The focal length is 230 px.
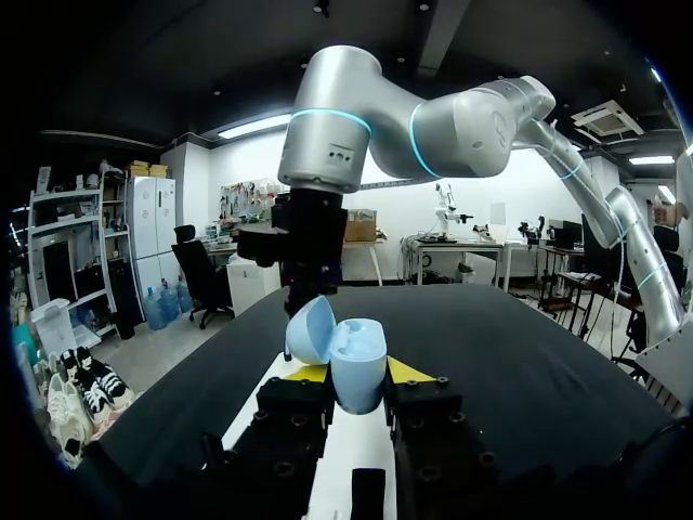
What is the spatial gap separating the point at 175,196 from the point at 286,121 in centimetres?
202.0

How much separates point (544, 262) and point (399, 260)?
2.39 m

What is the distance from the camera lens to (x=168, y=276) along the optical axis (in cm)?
236.2

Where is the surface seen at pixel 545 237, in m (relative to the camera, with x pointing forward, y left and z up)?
(2.634, -2.782, 0.536)

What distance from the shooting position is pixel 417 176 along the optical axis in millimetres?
250

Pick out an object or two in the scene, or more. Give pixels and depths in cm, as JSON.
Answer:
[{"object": "light blue earbud case", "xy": [355, 364], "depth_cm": 9.5}]

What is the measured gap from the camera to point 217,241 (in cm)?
285.9

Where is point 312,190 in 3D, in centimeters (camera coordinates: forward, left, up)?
(21.8, 5.1, 8.4)

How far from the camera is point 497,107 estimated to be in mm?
165

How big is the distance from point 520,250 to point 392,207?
208.0 centimetres

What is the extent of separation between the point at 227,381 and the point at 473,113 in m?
0.42

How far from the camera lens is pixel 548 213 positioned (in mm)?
2652

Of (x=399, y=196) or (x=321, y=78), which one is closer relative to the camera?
(x=321, y=78)

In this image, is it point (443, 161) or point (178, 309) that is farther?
point (178, 309)

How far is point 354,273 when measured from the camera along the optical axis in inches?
124.19

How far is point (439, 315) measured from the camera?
450mm

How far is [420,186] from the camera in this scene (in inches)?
111.95

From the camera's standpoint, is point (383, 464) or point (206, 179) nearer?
point (383, 464)
